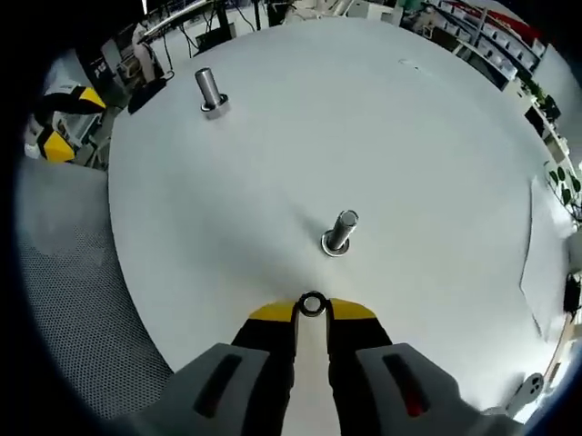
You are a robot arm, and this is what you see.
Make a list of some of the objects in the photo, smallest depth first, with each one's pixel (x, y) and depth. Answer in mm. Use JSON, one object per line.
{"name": "silver metal bolt", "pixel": [335, 242], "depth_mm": 118}
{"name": "silver metal bolt", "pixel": [215, 104], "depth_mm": 186}

